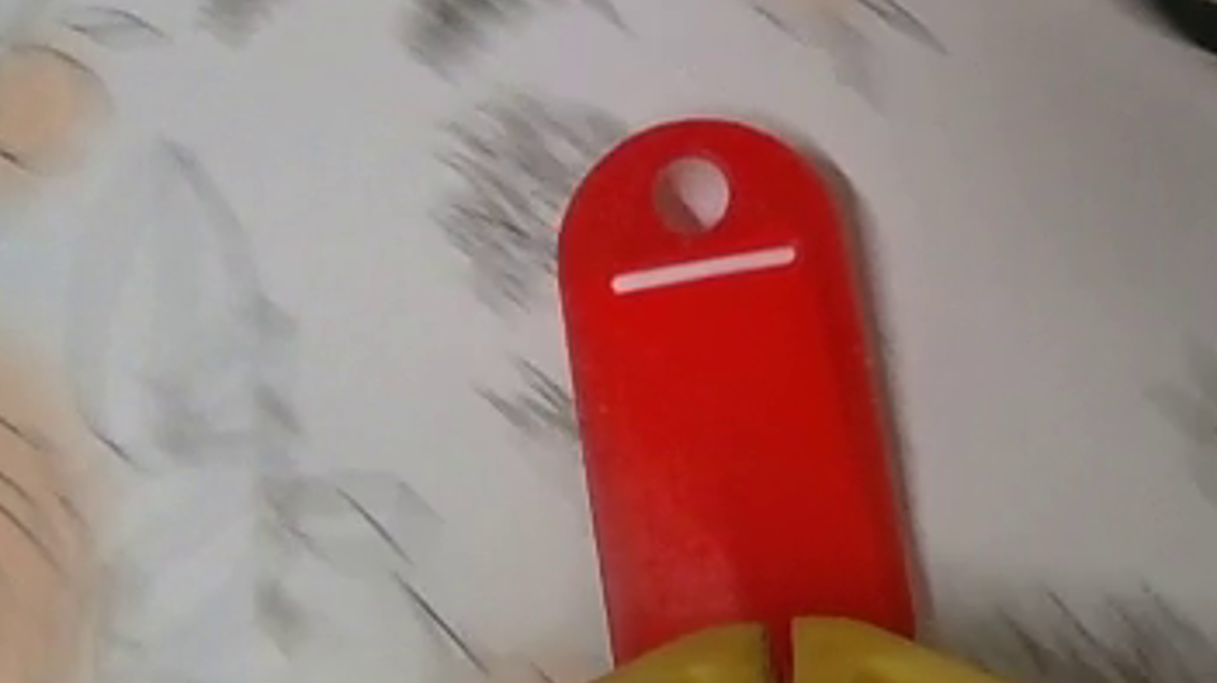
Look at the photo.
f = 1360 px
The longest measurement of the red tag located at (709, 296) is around 3.8 centimetres.
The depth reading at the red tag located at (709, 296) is 10.2 centimetres.
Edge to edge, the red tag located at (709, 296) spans 2.2 centimetres.
